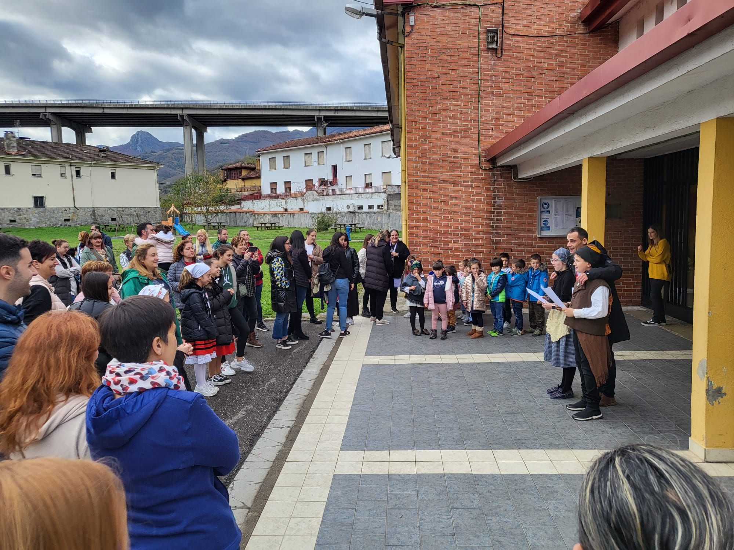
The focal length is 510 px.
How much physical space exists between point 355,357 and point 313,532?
4488 millimetres

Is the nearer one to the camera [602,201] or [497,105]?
[602,201]

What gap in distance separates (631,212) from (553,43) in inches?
153

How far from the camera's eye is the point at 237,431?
17.3 feet

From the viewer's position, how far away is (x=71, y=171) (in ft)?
164

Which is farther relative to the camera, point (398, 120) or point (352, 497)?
point (398, 120)

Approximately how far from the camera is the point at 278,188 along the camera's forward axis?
67375mm

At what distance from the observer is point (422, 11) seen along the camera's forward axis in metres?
10.6

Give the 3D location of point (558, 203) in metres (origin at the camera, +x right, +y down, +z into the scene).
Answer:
(4.10, -1.53, 10.84)

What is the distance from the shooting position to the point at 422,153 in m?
11.0

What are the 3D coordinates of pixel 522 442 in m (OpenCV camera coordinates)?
(1.44, 1.55, 4.70)

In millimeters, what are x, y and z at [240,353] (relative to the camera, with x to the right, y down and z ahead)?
(-1801, 1124, 7238)

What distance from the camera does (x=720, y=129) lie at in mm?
4023

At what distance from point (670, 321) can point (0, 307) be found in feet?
32.9

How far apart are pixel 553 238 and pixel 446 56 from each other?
452 cm

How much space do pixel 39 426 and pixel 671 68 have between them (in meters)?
4.58

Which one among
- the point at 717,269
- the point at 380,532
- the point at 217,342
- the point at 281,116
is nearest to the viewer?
the point at 380,532

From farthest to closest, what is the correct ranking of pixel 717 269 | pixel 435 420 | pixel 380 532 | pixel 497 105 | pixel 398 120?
pixel 398 120, pixel 497 105, pixel 435 420, pixel 717 269, pixel 380 532

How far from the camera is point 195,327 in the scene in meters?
5.89

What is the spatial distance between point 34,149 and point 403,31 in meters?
51.3

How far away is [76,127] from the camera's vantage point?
209 feet

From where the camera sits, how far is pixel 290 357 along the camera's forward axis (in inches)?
317
